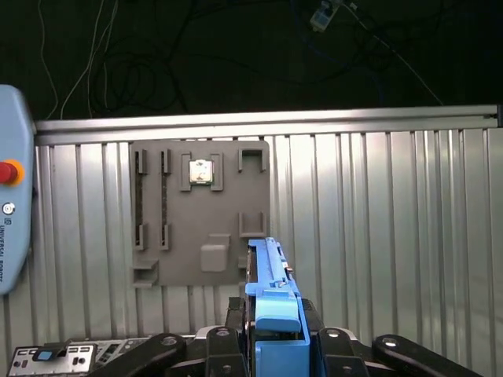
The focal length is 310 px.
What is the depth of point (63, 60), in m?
1.27
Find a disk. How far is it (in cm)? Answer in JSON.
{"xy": [270, 276], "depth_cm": 16.8}
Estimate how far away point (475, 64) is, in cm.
133.9
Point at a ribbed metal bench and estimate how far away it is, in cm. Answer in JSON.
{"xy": [394, 235], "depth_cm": 48.3}
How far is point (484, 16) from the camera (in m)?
1.33
